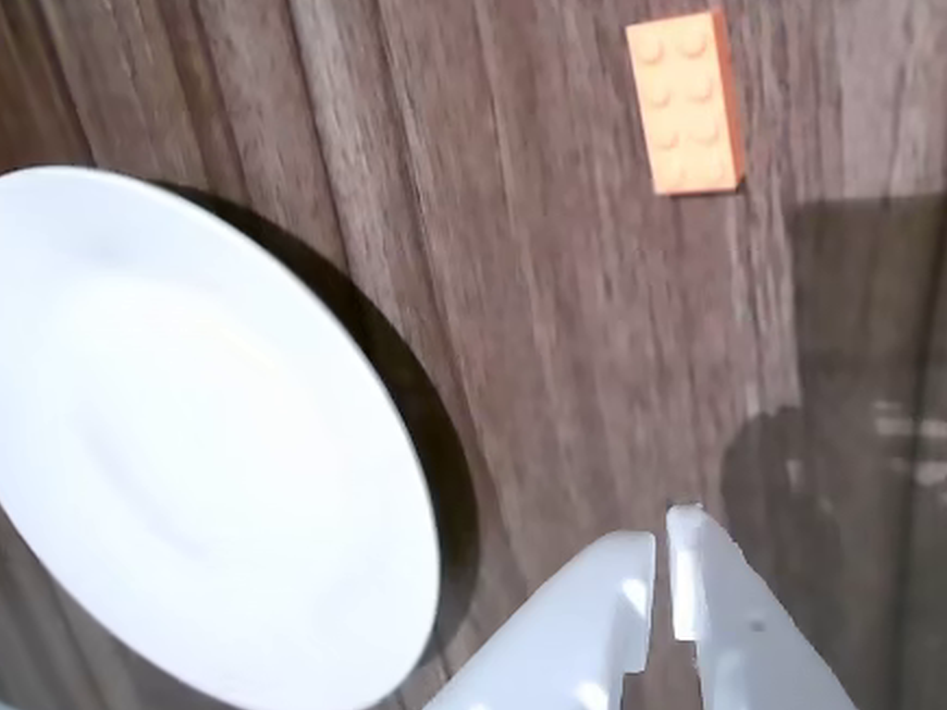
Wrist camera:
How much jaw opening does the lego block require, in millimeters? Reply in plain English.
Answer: Just about 19mm.
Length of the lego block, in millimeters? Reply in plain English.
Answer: I make the lego block about 35mm.
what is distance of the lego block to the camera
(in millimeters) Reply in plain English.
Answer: Around 151mm.
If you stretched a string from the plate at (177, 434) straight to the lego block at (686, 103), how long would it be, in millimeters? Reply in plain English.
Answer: About 210mm.
